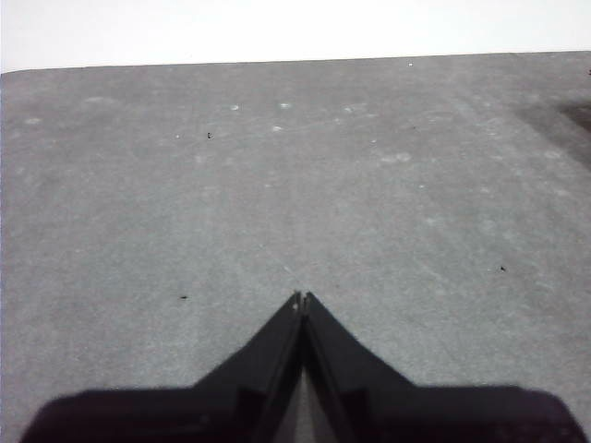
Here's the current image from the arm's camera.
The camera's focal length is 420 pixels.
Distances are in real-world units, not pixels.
What distance separates pixel [556, 339] from pixel [489, 161]? About 21.9 cm apart.
Could you estimate how far pixel [556, 339] is from the camera? Roughly 24.6 cm from the viewpoint.
Give me the range from the camera to pixel [191, 370]. Roughly 22.9 cm from the viewpoint.
Estimate the camera's range to pixel [516, 234]. Around 32.5 cm.
please estimate depth for pixel [489, 161] Pixel [489, 161] sits about 41.9 cm away.
